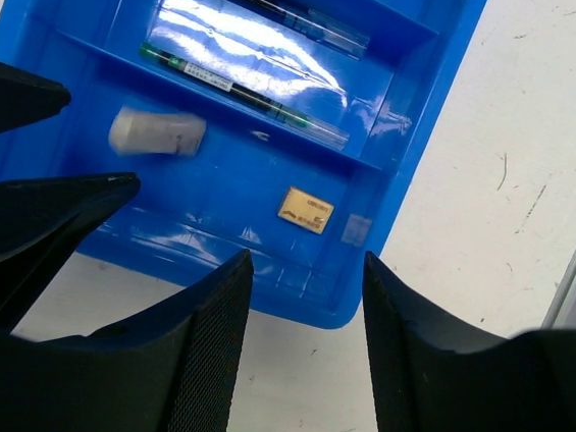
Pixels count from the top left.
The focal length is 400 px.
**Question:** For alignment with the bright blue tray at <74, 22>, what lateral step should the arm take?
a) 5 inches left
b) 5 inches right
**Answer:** a)

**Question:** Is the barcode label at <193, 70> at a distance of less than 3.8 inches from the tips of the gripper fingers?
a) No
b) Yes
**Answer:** a)

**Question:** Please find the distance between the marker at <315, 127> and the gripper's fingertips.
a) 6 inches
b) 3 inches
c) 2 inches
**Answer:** a)

